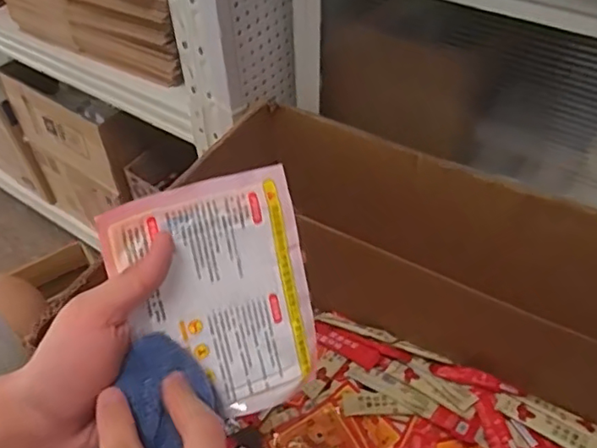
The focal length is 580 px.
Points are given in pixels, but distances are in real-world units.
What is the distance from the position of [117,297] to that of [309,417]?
1.876 ft

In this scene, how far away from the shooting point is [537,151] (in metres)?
0.745

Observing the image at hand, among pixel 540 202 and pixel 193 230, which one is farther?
pixel 540 202

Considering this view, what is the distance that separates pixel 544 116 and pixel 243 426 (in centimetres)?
57.8

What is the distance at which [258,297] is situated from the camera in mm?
355

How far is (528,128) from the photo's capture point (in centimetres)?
73.8

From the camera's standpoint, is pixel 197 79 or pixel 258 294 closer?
pixel 258 294

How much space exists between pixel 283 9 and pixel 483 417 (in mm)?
593

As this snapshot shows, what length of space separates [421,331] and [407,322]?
2.7cm

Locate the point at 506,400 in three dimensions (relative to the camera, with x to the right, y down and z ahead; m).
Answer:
(0.285, 0.241, 0.794)

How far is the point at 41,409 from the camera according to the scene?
29.4cm

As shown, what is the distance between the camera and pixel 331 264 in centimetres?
96.2

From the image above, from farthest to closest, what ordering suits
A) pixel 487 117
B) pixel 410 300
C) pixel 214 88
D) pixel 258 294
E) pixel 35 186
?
pixel 35 186 > pixel 410 300 > pixel 487 117 > pixel 214 88 > pixel 258 294

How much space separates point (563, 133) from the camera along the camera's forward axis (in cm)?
70.5

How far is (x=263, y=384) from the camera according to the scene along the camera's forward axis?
0.363 meters

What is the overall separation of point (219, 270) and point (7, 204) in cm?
132.0

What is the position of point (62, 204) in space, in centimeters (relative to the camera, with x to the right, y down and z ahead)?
(-53.7, -4.3, 132.4)

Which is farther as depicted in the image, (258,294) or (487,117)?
(487,117)

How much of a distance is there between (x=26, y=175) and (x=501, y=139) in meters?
1.066

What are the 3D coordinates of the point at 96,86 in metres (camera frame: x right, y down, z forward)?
(-0.308, -0.210, 0.887)

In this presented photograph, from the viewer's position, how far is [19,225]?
4.723 ft

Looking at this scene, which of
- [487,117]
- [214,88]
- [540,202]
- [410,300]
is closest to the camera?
[540,202]

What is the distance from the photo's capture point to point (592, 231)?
56.2 cm
